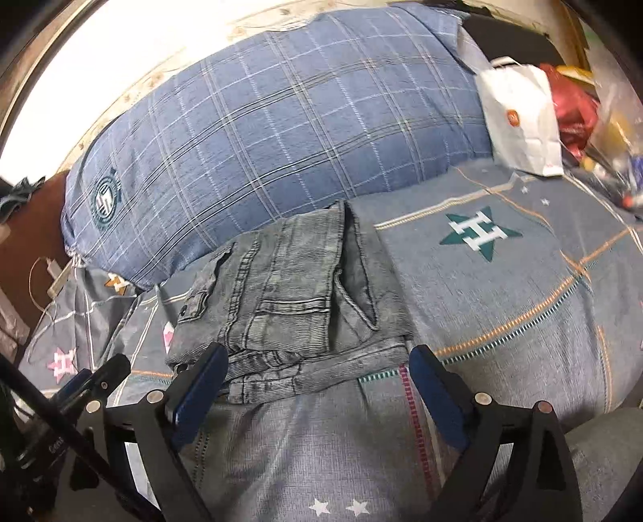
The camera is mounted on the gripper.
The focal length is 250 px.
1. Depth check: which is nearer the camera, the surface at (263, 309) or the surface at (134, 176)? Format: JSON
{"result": "surface at (263, 309)"}
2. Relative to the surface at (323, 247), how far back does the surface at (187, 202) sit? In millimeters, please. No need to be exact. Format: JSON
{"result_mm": 208}
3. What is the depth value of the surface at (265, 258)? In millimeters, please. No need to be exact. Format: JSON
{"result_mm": 259}
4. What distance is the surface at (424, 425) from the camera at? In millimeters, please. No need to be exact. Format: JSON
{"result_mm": 146}
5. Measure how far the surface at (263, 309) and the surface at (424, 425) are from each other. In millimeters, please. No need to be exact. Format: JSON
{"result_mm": 161}
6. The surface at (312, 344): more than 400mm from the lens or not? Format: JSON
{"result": false}
